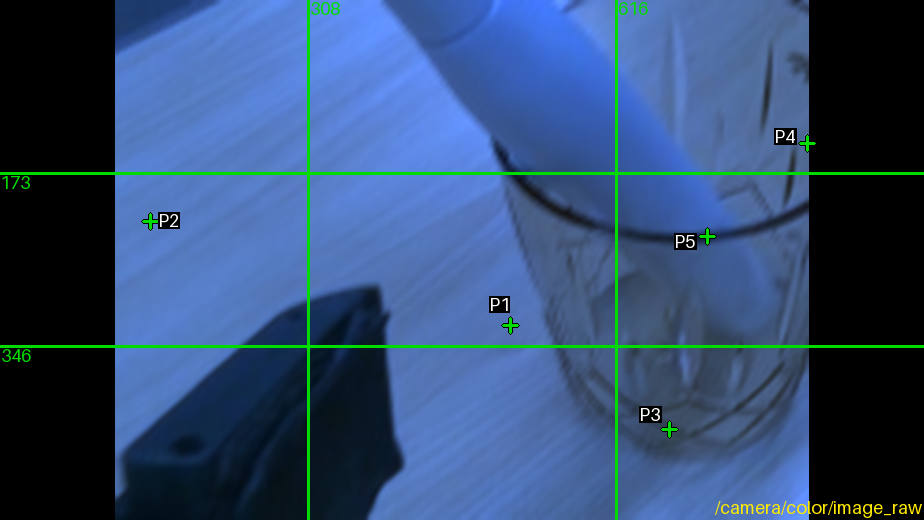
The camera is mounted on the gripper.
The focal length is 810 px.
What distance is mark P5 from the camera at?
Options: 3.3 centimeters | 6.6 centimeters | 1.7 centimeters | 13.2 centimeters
13.2 centimeters
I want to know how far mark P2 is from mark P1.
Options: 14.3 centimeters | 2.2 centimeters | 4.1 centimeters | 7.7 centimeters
14.3 centimeters
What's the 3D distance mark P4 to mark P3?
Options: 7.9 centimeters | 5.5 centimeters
7.9 centimeters
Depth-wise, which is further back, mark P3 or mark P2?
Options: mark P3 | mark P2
mark P2
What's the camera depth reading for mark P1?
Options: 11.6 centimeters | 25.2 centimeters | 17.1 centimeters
25.2 centimeters
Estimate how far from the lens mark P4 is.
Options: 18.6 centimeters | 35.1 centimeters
18.6 centimeters
